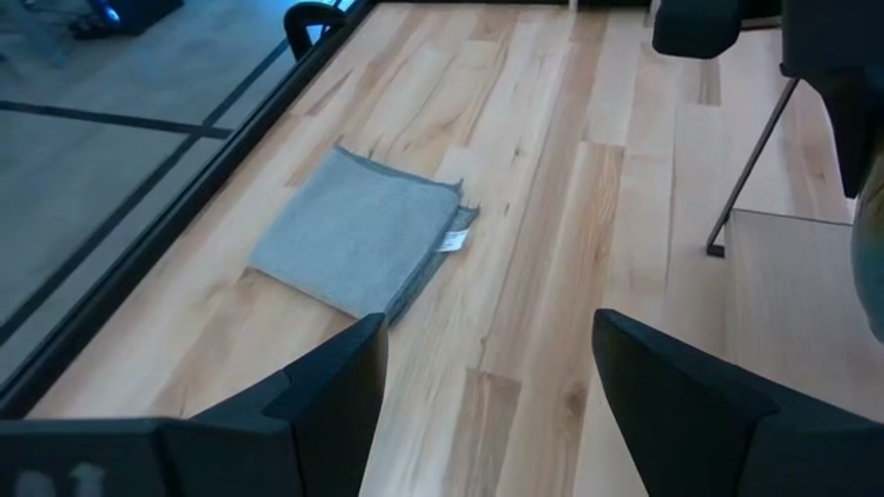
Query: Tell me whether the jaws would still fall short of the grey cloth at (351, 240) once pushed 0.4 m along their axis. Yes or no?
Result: No
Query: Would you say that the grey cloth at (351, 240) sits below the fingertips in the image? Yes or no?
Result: No
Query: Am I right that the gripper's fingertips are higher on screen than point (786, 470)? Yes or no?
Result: Yes
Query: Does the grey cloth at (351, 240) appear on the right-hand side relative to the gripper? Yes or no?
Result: No
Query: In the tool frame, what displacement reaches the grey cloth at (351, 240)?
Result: Left 0.094 m / down 0.069 m / forward 0.277 m
